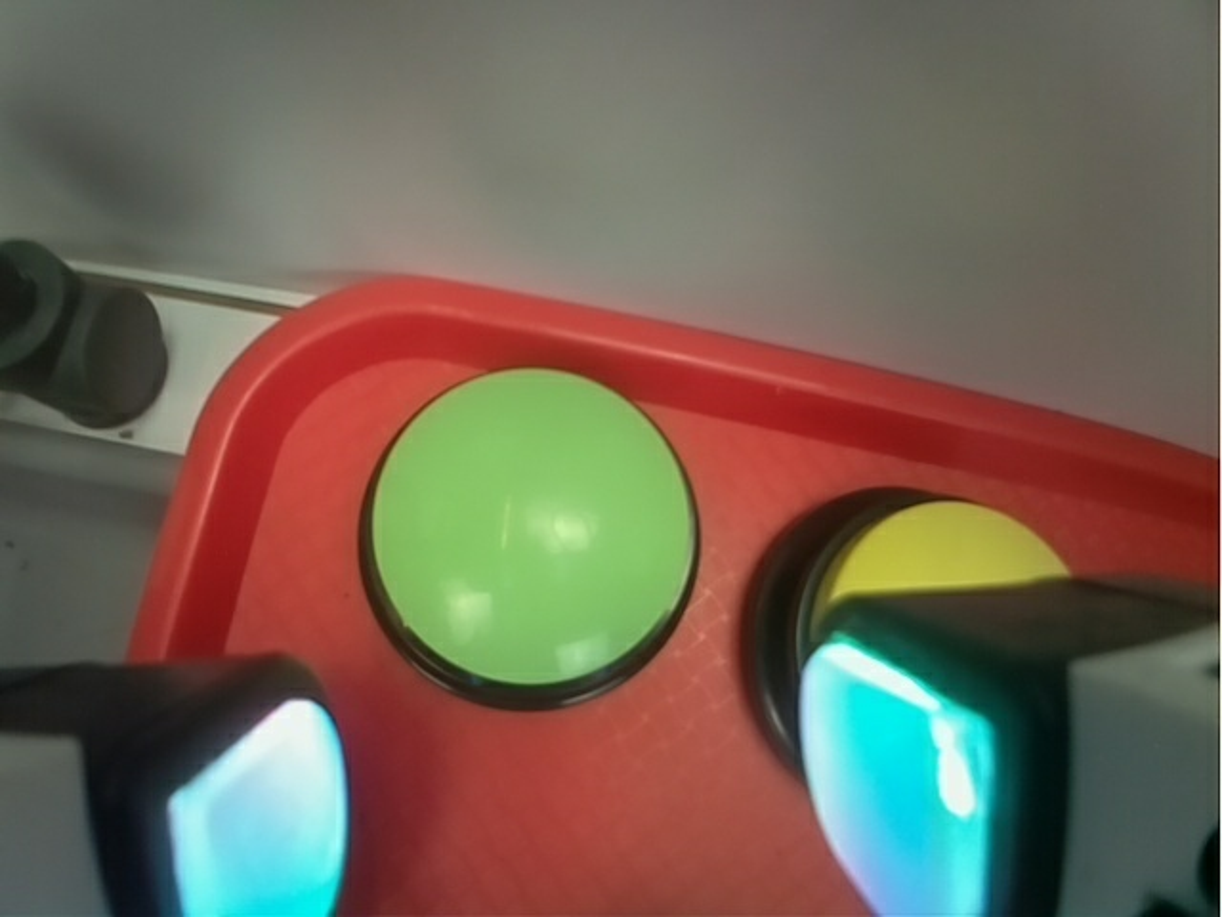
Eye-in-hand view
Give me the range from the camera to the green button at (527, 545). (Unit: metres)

0.134 m

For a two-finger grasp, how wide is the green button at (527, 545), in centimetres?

7.3 cm

